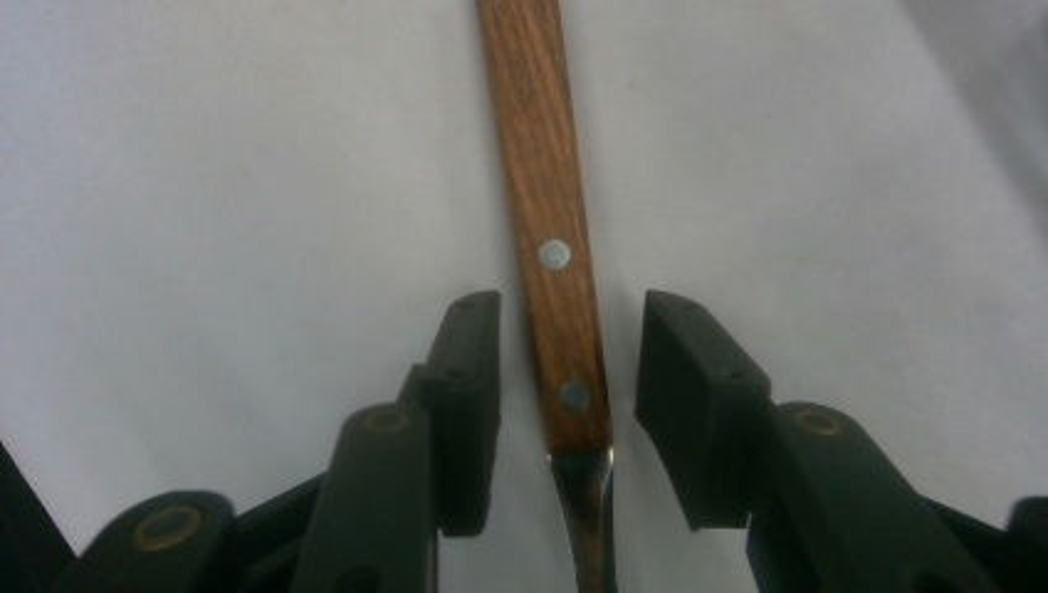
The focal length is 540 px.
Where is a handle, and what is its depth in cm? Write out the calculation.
Pixel: (532, 30)
Opposite edges: (515, 228), (584, 218)
Size in the image = sqrt((584 - 515)**2 + (228 - 218)**2) = 70 px
Real size ~ 1.3 cm
Depth = focal length * real size / size in the image = 540 * 1.3 / 70 = 10.0 cm
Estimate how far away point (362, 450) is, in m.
0.06
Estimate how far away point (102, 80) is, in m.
0.12
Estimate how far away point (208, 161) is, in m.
0.12
